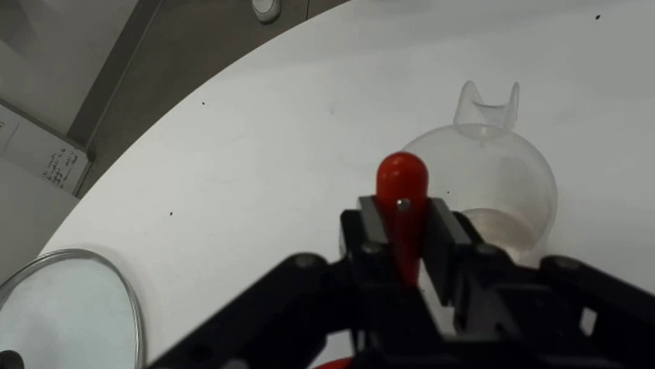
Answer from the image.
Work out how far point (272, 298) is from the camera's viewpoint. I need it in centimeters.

10.7

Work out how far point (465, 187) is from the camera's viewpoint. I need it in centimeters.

22.4

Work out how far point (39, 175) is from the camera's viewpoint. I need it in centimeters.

139.6

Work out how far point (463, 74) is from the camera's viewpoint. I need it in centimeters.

35.8

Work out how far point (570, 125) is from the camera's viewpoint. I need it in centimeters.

30.8

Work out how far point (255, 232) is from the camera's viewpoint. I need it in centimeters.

37.0

